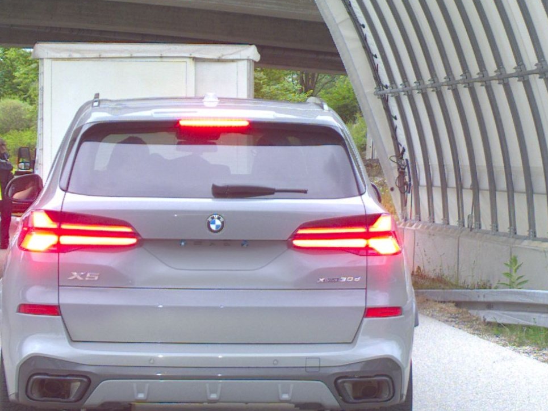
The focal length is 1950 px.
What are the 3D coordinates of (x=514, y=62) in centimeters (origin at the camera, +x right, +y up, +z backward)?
(261, 154, -2105)

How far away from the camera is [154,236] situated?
8.56m

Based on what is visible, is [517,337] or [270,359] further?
[517,337]

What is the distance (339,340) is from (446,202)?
1680cm

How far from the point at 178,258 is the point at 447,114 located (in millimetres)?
16260

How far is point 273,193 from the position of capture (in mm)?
8810

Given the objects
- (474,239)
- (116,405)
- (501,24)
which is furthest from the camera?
(474,239)

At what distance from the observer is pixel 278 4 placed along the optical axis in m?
42.1

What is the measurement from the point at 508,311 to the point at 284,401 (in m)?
9.22

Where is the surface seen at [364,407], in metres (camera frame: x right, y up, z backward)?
(0.40, -0.89, -8.67)

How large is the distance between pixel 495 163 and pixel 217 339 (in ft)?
49.0

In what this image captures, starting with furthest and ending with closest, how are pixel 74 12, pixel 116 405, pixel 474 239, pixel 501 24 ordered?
pixel 74 12
pixel 474 239
pixel 501 24
pixel 116 405

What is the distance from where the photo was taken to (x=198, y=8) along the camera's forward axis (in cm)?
4710

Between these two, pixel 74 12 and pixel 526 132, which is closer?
pixel 526 132

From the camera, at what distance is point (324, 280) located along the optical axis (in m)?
8.60

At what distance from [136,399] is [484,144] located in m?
15.1

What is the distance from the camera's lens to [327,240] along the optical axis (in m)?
8.64

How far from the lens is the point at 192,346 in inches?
339

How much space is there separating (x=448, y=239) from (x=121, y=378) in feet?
52.5

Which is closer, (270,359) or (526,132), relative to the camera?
(270,359)

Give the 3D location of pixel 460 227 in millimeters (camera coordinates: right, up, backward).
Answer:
(2333, -270, -24355)

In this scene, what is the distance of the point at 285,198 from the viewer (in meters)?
8.65

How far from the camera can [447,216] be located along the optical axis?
25278 mm
